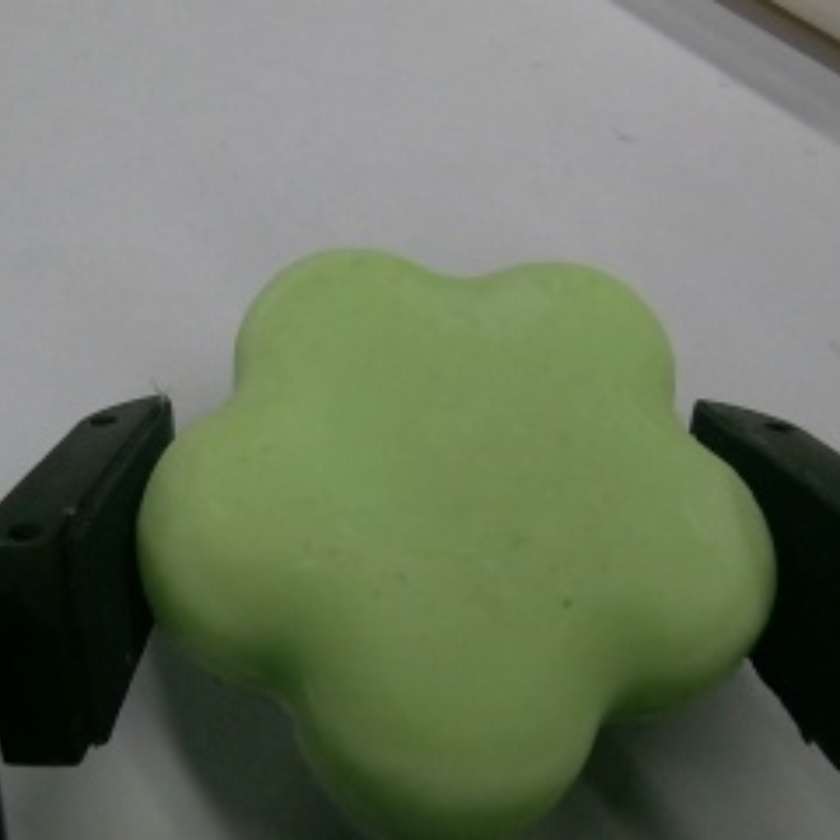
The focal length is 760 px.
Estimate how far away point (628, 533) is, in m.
0.065
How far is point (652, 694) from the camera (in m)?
0.063
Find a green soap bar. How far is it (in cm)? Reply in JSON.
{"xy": [453, 547], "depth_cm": 6.5}
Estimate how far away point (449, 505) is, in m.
0.066
